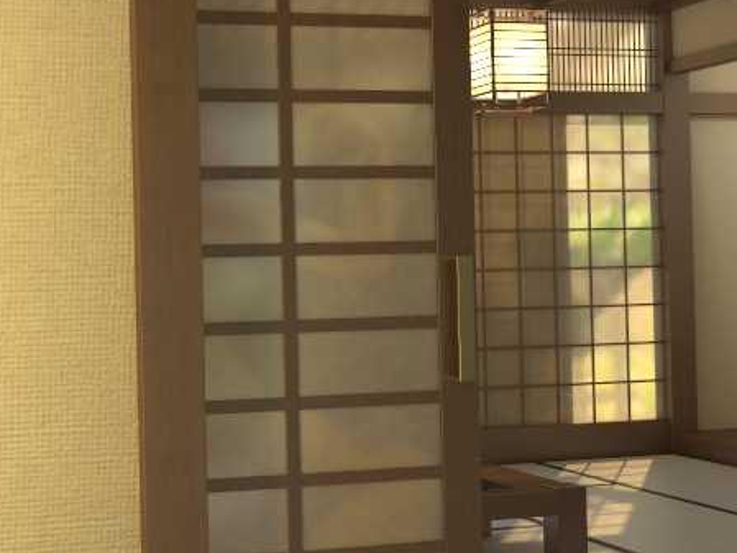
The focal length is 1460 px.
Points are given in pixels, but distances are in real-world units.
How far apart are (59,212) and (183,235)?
0.27 meters

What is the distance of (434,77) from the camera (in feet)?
11.6

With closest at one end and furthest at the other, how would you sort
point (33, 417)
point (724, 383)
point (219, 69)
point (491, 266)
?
point (33, 417)
point (219, 69)
point (491, 266)
point (724, 383)

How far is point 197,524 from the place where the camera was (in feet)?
10.3

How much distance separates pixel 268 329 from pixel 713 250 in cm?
706

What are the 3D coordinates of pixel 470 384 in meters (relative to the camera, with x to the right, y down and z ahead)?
(0.24, 0.26, 3.57)

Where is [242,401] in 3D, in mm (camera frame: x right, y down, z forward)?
(-293, 289, 3362)

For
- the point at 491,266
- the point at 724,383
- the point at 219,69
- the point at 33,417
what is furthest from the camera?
the point at 724,383

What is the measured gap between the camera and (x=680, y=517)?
7.34 m

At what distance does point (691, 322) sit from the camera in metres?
9.83

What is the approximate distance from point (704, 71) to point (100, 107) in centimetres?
746

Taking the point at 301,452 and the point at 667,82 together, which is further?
the point at 667,82

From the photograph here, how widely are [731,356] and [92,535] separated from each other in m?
7.54

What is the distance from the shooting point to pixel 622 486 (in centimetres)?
836

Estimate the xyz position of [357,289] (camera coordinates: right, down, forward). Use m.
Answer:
(-0.03, 0.03, 3.47)

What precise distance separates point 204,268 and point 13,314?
48cm

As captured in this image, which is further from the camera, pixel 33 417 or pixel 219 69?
pixel 219 69

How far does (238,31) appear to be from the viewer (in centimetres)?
336

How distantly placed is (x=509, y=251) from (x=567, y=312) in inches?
22.2

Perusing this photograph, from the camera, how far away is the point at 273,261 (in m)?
3.39

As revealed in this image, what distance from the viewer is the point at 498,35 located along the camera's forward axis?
5.12 m

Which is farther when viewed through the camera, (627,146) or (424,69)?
(627,146)

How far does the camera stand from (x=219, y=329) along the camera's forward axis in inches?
132
